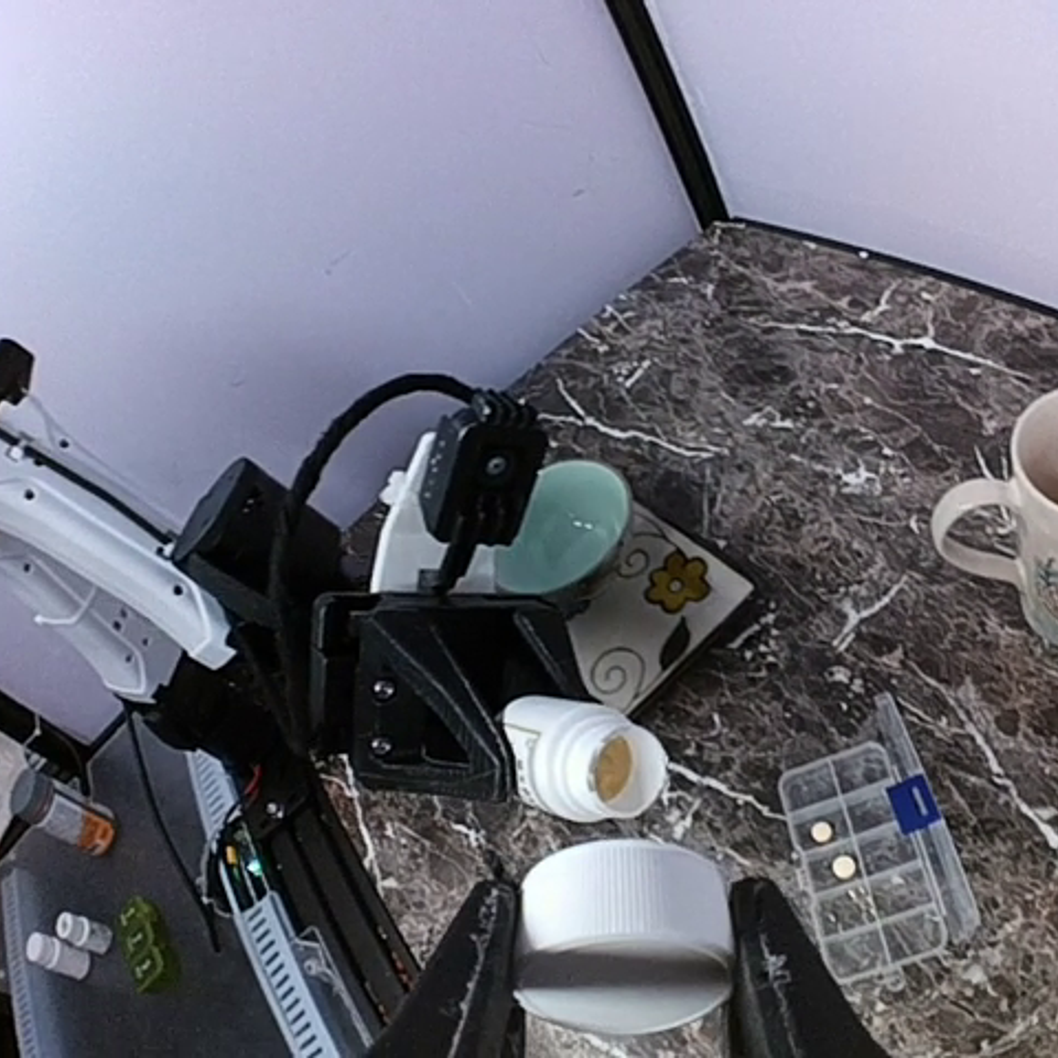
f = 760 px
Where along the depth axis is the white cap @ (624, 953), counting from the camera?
Along the camera's viewing axis, the white cap @ (624, 953) is 7.5 centimetres out.
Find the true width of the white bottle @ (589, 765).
A gripper closing on the white bottle @ (589, 765) needs an opening of about 4.1 centimetres.
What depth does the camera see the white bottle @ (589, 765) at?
The white bottle @ (589, 765) lies at roughly 18.6 centimetres from the camera.
